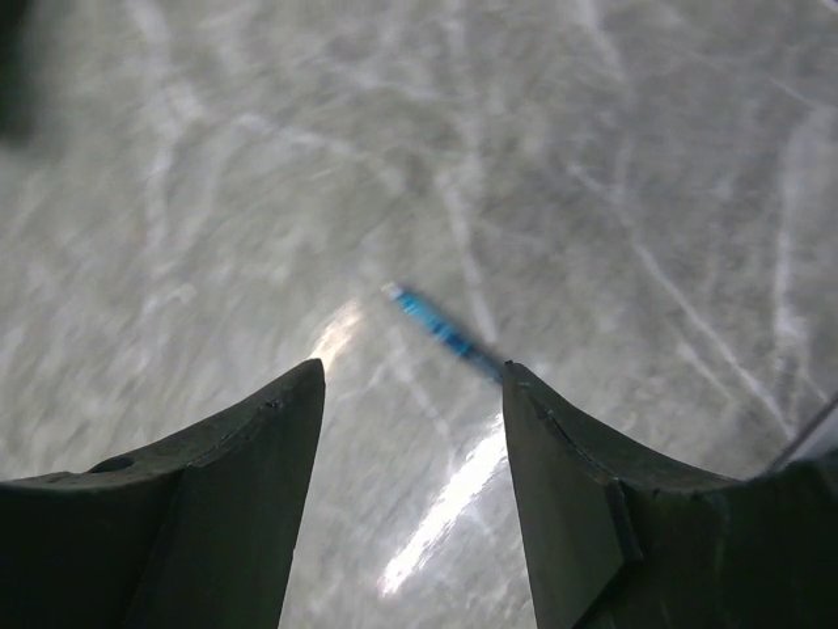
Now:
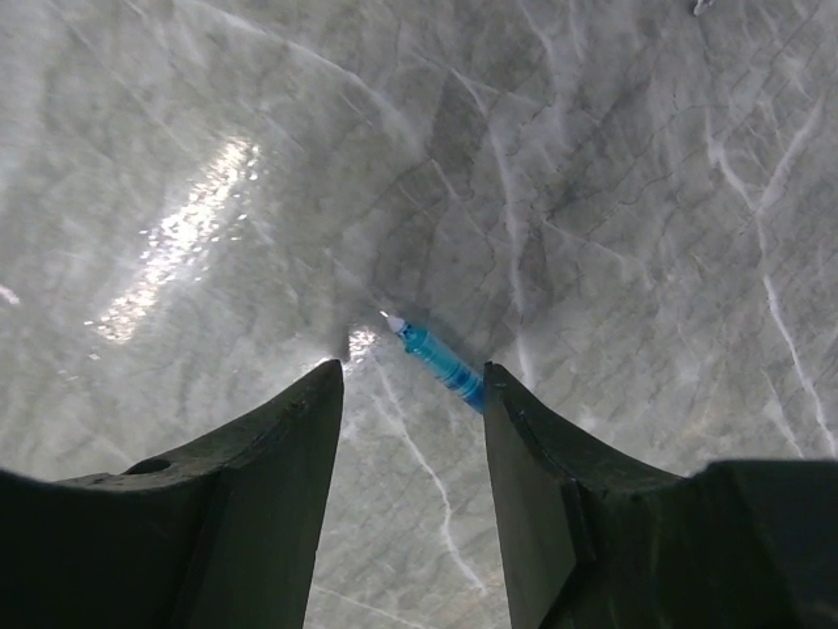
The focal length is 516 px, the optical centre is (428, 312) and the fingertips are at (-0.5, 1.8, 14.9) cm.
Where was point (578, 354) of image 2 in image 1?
[520, 311]
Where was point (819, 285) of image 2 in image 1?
[680, 247]
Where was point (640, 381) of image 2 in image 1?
[572, 331]
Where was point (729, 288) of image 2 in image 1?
[614, 255]
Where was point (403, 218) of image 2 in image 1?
[395, 228]
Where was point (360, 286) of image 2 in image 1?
[375, 271]
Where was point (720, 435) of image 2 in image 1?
[650, 377]
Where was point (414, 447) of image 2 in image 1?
[422, 391]
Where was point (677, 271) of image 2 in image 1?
[572, 246]
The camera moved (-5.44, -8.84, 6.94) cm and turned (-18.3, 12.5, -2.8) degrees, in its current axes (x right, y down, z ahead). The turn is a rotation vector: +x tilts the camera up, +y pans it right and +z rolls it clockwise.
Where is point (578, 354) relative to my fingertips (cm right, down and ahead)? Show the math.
Match in image 1: (520, 311)
Lens distortion: small
With the camera's turn undone = (520, 311) rotated by (18.3, -12.5, 2.8) degrees = (411, 143)
Disparity in y = 143 - 354 = -211 px
Pixels from centre = 143 - 312 = -169 px
Depth = (focal length × move down - pixels from centre × move ahead) / disparity = (516 × (-8.84) - (-169) × 6.94) / (-211) = (-4561.44 - (-1172.86)) / (-211) = -3388.58 / (-211) = 16.1 cm
Right of the camera = (x - centre x) × depth / focal length = (578 - 428) × 16.1 / 516 = 4.7 cm
Down from the camera = (y - centre y) × depth / focal length = (354 - 312) × 16.1 / 516 = 1.3 cm
From the fingertips = (right, down, depth) - fingertips = (4.7, 1.3, 16.1) - (-0.5, 1.8, 14.9) = (5.2, -0.5, 1.2) cm
Between the fingers? no
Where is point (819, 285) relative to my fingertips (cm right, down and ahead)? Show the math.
Match in image 1: (680, 247)
Lens distortion: small
With the camera's turn undone = (680, 247) rotated by (18.3, -12.5, 2.8) degrees = (574, 89)
Disparity in x = 574 - 819 = -245 px
Pixels from centre = 574 - 428 = 146 px
Depth = (focal length × move right - pixels from centre × move ahead) / disparity = (516 × (-5.44) - 146 × 6.94) / (-245) = (-2807.04 - 1013.24) / (-245) = -3820.28 / (-245) = 15.6 cm
Right of the camera ≈ 12.0 cm
Down from the camera ≈ -0.8 cm
From the fingertips = (right, down, depth) - fingertips = (12.0, -0.8, 15.6) - (-0.5, 1.8, 14.9) = (12.5, -2.6, 0.7) cm
Between the fingers? no
